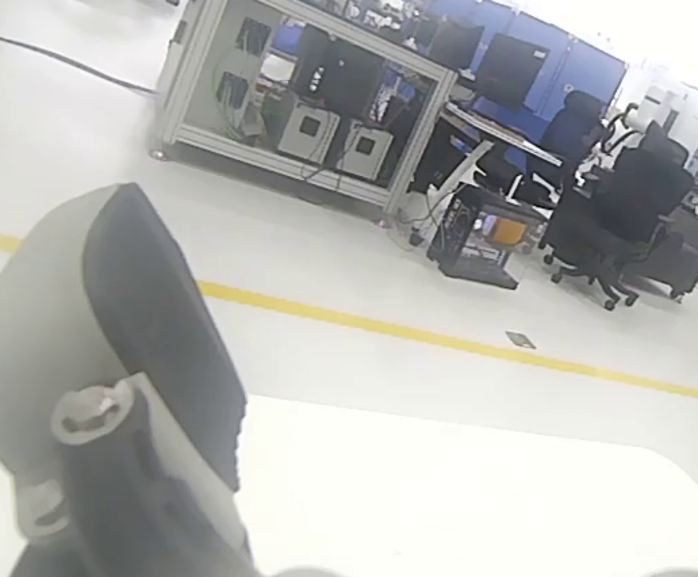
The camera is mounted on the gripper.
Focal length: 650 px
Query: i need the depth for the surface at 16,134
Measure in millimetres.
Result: Depth: 2963 mm.
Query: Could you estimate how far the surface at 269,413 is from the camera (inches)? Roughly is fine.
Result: Depth: 25 in.
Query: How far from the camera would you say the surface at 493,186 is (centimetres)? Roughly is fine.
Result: The camera is 390 cm from the surface at 493,186.
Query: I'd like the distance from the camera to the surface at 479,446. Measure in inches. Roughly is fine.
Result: The surface at 479,446 sits about 28 in away.
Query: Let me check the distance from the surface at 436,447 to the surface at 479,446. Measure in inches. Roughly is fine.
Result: Around 2 in.
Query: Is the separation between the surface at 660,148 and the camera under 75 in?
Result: No.
